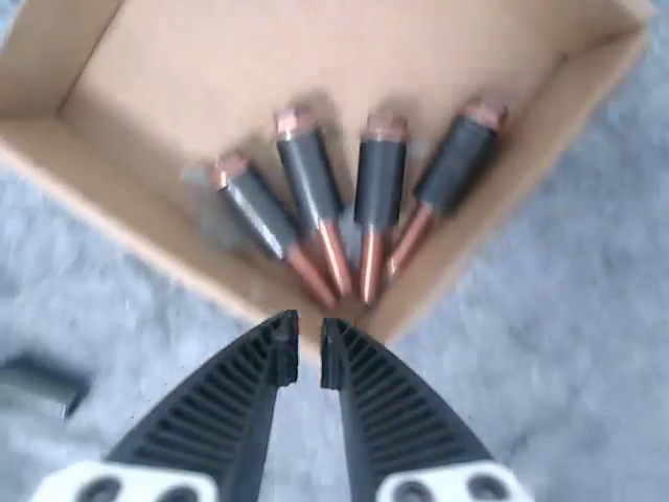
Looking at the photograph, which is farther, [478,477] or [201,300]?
[201,300]

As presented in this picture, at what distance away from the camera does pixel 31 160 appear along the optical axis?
6.15 inches

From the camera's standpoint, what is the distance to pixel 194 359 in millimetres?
215

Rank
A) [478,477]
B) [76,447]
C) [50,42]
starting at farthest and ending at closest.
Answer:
1. [76,447]
2. [50,42]
3. [478,477]

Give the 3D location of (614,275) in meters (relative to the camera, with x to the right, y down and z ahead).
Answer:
(0.117, 0.012, 0.197)

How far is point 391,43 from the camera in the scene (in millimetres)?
181

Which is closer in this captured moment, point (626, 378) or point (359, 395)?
point (359, 395)

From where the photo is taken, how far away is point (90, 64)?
186 millimetres

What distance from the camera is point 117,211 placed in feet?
0.540

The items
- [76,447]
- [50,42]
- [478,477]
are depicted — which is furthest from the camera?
[76,447]

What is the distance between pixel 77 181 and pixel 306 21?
102mm

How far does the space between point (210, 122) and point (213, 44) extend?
0.030m

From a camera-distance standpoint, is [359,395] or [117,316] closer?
[359,395]

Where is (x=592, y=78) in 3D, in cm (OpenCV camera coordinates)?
(8.5, -5.5, 15.5)

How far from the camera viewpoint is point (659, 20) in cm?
17.8

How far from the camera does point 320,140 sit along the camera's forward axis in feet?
0.595

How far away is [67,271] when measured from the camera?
208 millimetres

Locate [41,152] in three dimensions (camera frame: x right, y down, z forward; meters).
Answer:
(-0.100, -0.033, 0.164)

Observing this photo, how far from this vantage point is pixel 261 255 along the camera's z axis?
198 millimetres

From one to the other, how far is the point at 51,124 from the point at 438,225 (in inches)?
6.12

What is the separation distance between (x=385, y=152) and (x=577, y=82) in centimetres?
6.9

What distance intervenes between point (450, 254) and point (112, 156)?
139mm

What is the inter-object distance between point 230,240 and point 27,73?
9.1 cm
